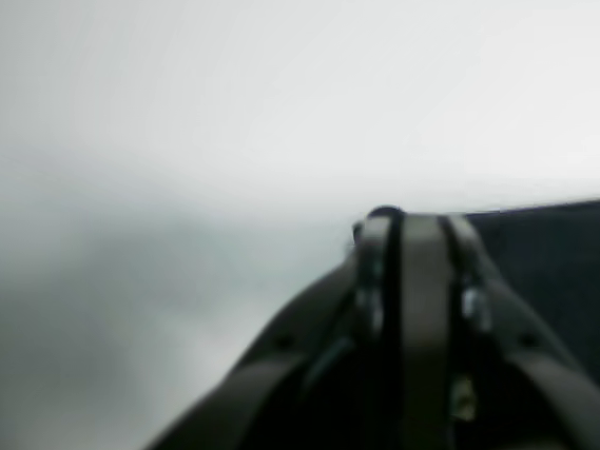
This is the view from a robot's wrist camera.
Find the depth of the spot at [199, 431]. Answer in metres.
Roughly 0.071 metres.
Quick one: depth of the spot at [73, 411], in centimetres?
Depth: 24.0 centimetres.
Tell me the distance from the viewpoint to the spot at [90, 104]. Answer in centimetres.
Around 26.0 centimetres.
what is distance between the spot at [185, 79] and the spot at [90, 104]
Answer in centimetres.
Somewhere around 4.1 centimetres.
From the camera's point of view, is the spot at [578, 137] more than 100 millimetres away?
yes
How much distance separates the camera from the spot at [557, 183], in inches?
Its depth is about 8.1 inches.
